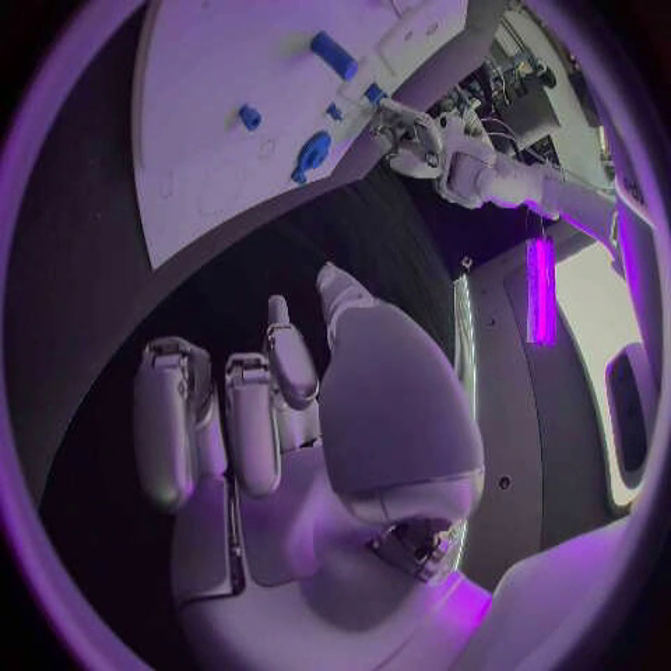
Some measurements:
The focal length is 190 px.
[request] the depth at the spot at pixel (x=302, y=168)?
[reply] 24.6 cm
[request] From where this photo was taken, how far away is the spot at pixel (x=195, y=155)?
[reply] 10.0 cm
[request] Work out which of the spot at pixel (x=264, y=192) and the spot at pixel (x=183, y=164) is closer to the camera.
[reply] The spot at pixel (x=183, y=164)
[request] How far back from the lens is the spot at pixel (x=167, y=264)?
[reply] 18.2 cm
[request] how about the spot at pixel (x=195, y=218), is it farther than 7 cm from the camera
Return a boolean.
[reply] True
